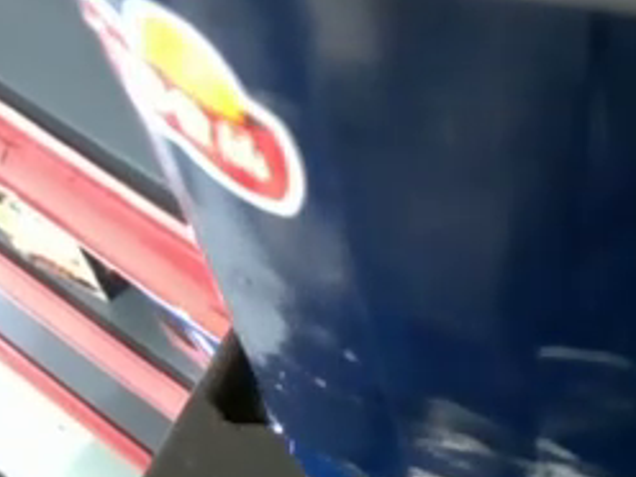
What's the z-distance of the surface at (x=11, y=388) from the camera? Approximately 132.3 centimeters.
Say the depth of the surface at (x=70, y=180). Approximately 36.5 centimeters.
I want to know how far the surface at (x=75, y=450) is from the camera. Its depth is about 126.9 centimeters.
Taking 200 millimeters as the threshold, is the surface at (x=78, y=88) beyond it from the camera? Yep.
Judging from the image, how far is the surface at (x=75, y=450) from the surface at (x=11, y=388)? Somewhere around 14.0 centimeters.
